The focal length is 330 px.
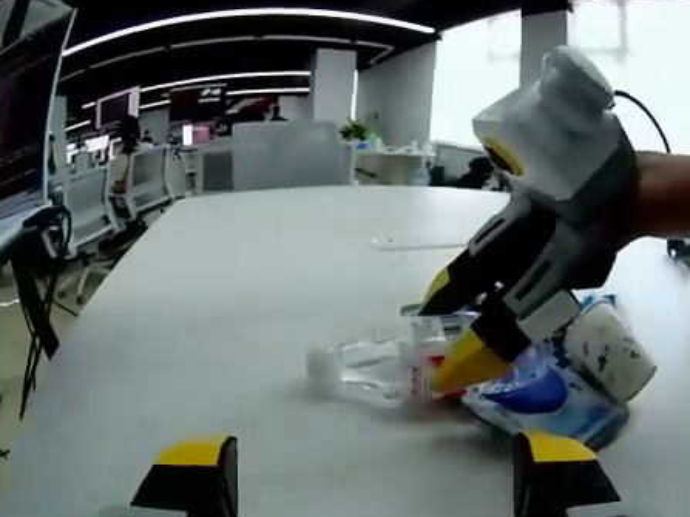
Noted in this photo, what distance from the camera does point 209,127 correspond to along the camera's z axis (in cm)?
298.5

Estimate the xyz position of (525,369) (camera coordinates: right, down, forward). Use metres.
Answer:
(0.131, 0.078, 0.201)

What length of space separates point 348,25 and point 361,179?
2607mm

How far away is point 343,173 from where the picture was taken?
131.5 cm

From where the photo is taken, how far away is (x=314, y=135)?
126.5cm

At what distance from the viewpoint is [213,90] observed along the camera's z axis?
2.821 metres

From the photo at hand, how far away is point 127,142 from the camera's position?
216.4 centimetres

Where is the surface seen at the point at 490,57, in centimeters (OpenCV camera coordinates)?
(161.9, -242.6, 304.0)

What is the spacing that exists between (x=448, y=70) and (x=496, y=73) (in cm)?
93.6

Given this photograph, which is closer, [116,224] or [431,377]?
[431,377]

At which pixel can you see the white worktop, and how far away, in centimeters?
(241,321), 31.5 centimeters

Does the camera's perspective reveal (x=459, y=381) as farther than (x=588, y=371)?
No

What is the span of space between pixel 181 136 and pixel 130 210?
1.188 meters

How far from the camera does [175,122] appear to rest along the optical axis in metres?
2.809

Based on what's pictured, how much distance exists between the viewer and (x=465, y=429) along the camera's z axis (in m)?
0.192

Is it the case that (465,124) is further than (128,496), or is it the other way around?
(465,124)

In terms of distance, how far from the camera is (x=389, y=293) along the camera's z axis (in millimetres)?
377

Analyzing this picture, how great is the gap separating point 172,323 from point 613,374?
423mm
